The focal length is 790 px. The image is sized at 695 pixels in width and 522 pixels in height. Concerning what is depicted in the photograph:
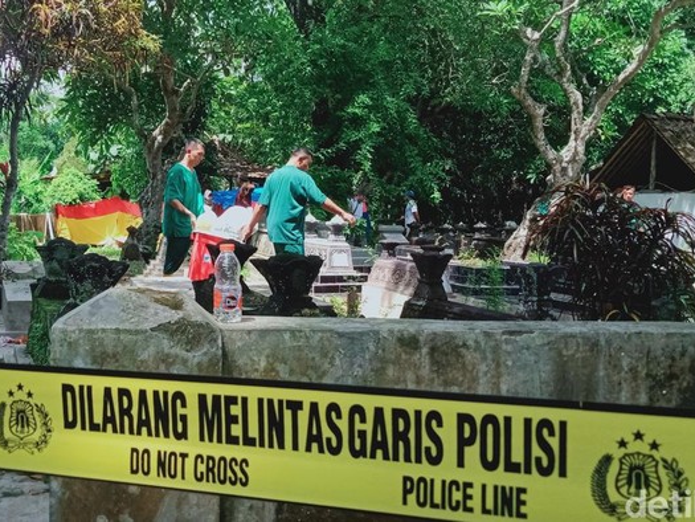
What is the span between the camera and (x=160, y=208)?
60.0 feet

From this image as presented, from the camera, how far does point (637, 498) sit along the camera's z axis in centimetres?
248

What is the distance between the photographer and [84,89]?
18690 millimetres

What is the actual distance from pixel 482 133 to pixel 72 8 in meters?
16.4

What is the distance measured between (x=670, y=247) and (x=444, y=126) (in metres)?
19.2

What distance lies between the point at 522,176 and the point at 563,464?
24.4 metres

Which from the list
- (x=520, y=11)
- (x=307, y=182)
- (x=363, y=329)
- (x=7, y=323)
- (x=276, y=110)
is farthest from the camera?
(x=276, y=110)

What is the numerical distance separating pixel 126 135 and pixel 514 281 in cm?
1481

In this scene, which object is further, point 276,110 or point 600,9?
point 276,110

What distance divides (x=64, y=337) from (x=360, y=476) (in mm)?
1296

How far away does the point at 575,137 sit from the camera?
16.7 m

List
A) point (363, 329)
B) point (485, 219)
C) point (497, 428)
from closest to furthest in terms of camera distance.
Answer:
point (497, 428), point (363, 329), point (485, 219)

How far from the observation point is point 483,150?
984 inches

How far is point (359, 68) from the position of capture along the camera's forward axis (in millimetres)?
19941

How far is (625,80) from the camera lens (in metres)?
16.2

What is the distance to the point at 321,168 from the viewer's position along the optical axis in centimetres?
2025

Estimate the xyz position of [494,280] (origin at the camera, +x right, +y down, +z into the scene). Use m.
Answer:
(1.90, 0.25, 10.35)

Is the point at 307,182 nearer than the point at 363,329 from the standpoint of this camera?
No

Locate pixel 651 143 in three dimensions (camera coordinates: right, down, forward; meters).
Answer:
(7.22, -2.78, 19.05)

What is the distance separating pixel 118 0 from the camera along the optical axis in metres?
11.9

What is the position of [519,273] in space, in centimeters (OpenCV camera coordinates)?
(215, 16, 1000)

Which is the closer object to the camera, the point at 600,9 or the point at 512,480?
the point at 512,480

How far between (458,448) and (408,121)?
61.5ft
